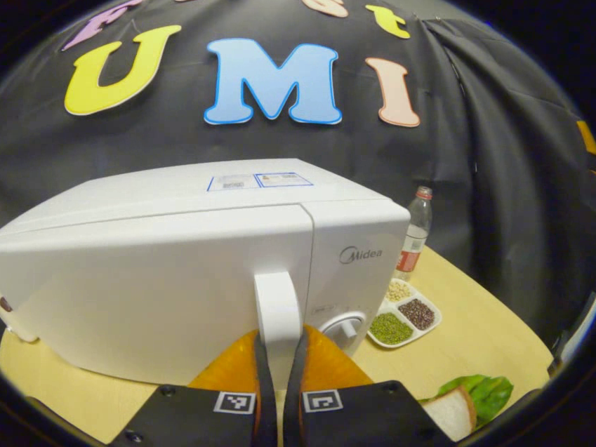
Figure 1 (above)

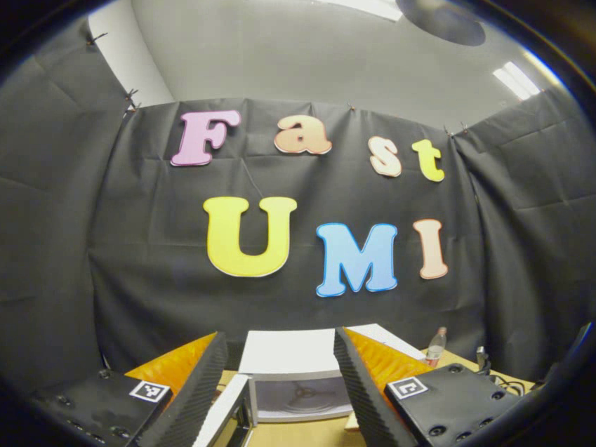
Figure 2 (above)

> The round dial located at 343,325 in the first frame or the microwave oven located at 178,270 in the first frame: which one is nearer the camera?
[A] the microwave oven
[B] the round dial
A
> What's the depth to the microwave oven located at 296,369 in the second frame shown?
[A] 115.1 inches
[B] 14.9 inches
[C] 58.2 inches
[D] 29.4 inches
B
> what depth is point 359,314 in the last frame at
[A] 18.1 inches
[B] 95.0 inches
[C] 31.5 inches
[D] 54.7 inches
C
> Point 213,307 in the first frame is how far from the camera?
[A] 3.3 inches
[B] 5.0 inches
B
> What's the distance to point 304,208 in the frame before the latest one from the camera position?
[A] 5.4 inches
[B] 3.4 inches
A
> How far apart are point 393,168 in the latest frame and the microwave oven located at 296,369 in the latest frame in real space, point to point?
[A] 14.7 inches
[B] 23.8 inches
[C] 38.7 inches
C
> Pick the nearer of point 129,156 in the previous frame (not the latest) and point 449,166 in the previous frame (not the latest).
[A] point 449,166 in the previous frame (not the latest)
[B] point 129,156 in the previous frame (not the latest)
B
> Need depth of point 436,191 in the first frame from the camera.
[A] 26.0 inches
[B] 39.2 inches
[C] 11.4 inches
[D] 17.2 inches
A
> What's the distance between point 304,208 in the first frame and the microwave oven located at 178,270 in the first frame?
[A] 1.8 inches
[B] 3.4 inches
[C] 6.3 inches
B
